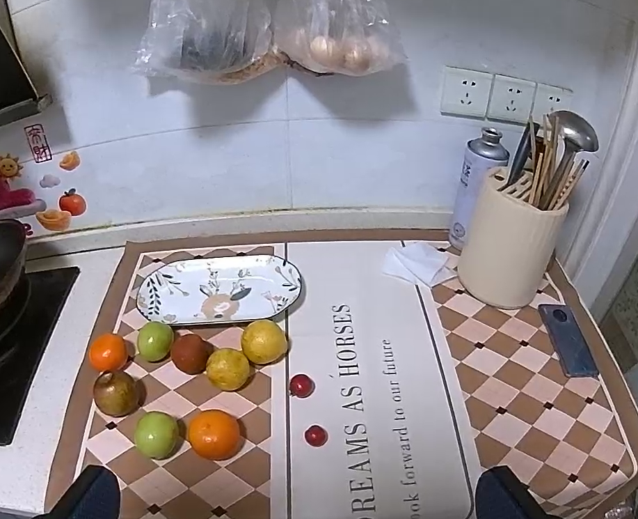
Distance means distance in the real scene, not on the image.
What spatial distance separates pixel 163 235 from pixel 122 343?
0.302m

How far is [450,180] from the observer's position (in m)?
0.806

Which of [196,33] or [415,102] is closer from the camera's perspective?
[196,33]

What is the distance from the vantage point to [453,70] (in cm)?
65.8

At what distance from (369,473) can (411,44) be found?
25.10 inches

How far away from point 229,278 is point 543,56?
0.693 meters

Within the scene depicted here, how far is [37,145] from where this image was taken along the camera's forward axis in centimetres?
67.0

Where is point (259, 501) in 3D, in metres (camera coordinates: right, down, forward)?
(-0.068, 0.277, 0.436)

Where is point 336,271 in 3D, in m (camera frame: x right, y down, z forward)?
(0.030, 0.021, 0.759)

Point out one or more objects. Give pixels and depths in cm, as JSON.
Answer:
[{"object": "empty oval floral plate", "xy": [220, 289], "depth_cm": 71.1}, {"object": "checkered mat", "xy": [189, 500], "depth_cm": 43.3}, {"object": "cream utensil holder", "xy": [513, 249], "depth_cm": 62.4}, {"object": "phone", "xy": [568, 340], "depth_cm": 63.2}]

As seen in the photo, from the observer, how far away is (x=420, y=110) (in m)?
0.712

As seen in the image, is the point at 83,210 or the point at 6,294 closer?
the point at 6,294

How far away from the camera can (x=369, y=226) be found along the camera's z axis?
0.853 meters

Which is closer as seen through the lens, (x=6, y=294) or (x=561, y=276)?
(x=6, y=294)

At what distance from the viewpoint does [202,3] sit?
475mm

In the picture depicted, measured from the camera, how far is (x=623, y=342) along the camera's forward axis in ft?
2.450

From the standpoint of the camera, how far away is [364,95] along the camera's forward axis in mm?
690

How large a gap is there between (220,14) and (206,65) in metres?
0.076
